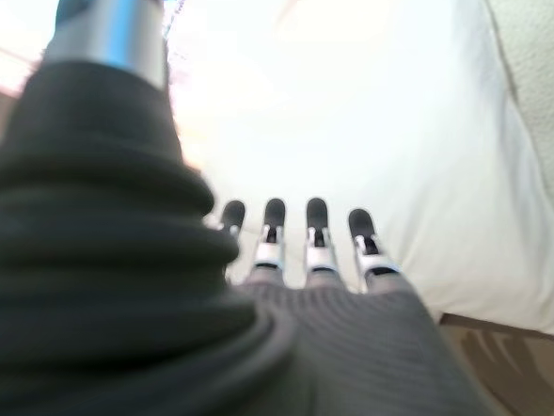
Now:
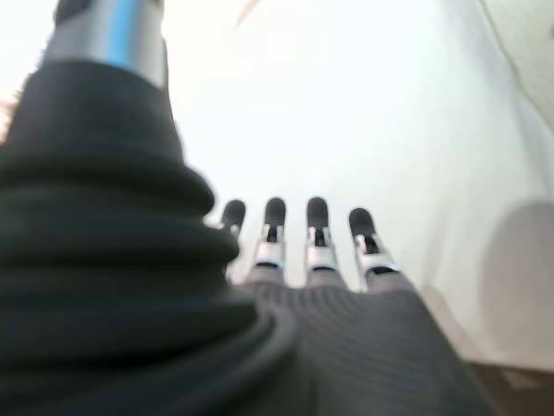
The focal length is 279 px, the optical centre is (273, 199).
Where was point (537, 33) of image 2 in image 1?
[539, 38]
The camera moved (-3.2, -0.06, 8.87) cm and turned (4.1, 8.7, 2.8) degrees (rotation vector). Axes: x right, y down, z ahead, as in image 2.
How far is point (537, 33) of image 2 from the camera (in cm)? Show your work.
In image 1: (539, 38)
Lens distortion: too large to triangulate
Depth ≈ 30.2 cm
